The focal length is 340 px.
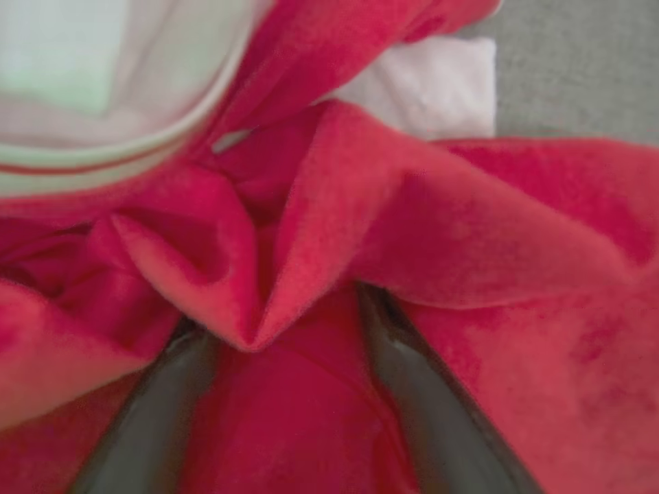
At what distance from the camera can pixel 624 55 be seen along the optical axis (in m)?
0.116

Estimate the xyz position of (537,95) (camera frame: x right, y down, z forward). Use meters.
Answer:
(0.065, -0.048, 0.110)

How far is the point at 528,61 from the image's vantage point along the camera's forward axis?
0.111 metres

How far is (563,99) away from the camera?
11.1cm

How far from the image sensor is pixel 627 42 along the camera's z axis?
11.8 centimetres

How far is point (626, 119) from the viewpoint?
11.2 centimetres

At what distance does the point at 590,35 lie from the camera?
11.6 cm

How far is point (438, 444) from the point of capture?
0.064 meters

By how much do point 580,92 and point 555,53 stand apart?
0.050 feet

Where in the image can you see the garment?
(474, 226)

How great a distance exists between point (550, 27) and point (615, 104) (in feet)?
0.108

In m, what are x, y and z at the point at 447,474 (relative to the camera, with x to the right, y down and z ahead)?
(0.020, 0.039, 0.059)

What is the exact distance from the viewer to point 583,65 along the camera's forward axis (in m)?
0.113
